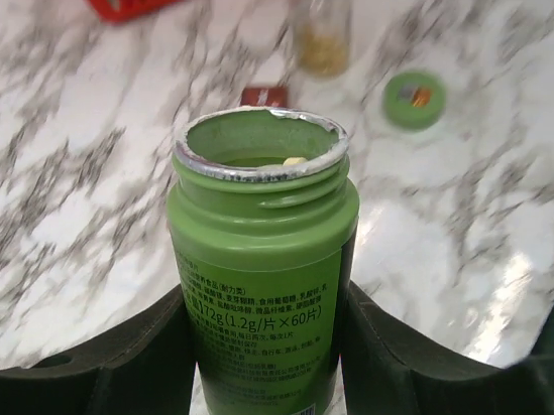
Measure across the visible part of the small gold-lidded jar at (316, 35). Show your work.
Real size ≈ 4.9 cm
Edges: (294, 35), (350, 35)
Size in pixels = 350 - 294 = 56 px
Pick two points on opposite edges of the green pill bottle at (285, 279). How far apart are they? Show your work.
Real size ≈ 4.5 cm
Edges: (178, 266), (347, 288)
Size in pixels = √((347 - 178)² + (288 - 266)²) = 170 px
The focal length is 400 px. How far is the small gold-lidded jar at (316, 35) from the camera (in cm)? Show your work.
Distance from the camera = focal length · real size / size in pixels = 400 · 4.9 / 56 = 35.0 cm
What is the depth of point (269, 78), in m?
0.366
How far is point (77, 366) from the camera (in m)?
0.072
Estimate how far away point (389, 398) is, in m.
0.074
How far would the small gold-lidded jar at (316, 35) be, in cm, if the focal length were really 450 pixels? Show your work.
Distance from the camera = focal length · real size / size in pixels = 450 · 4.9 / 56 = 39.4 cm
